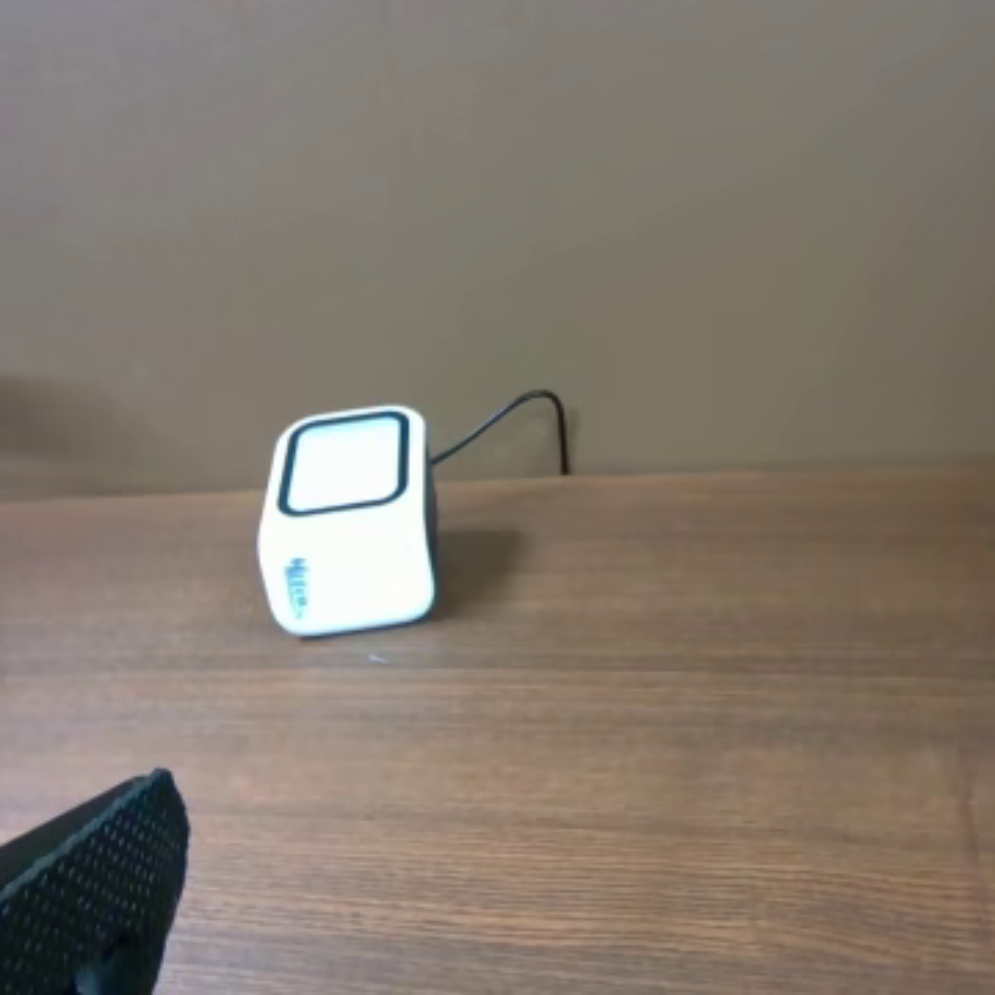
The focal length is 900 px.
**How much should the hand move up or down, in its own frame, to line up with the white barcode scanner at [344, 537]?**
You'd move 145 mm down.

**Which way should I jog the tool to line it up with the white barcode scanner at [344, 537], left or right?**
Left, judging by the image.

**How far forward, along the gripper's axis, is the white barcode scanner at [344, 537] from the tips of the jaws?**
The white barcode scanner at [344, 537]: 347 mm.

